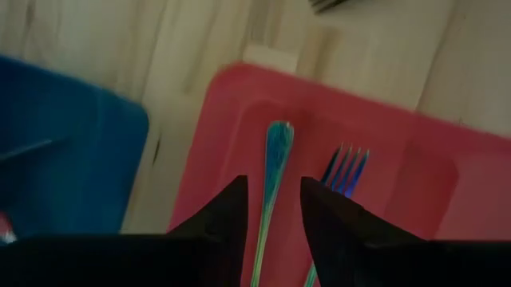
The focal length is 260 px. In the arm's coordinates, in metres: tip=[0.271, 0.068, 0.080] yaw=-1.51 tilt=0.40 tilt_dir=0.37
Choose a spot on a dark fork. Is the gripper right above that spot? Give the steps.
Dark fork: pixel (343, 182)
Where the gripper would land: (286, 174)
Offset right in the picture: about 0.044 m
Offset up in the picture: about -0.007 m
Picture right, in the arm's axes = (cos(yaw), sin(yaw)) = (cos(-1.51), sin(-1.51)) = (0.061, -0.998)
Picture up, in the arm's axes = (-sin(yaw), cos(yaw)) = (0.998, 0.061)
Move = offset right * picture right + offset up * picture up = 0.044 * (0.061, -0.998) + (-0.007) * (0.998, 0.061) = (-0.004, -0.044) m
Target = tip + move = (0.271, 0.068) + (-0.004, -0.044) = (0.267, 0.024) m
Length of the move = sqrt((-0.004)^2 + (-0.044)^2) = 0.044 m
Lined up (within 0.02 m)? 0.044 >= 0.02, so no
